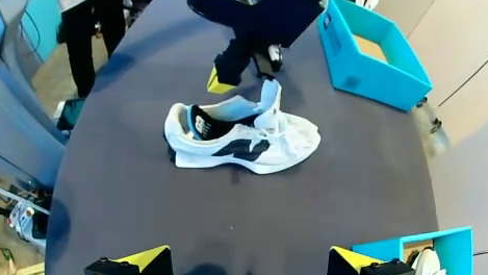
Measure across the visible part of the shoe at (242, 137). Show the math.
Real size ≈ 14.1 cm
Endpoints: (231, 98), (252, 172)
Size in the image = √((252 - 231)² + (172 - 98)²) = 77 px
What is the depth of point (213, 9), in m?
0.142
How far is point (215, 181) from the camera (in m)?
0.403
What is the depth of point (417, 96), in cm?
49.5
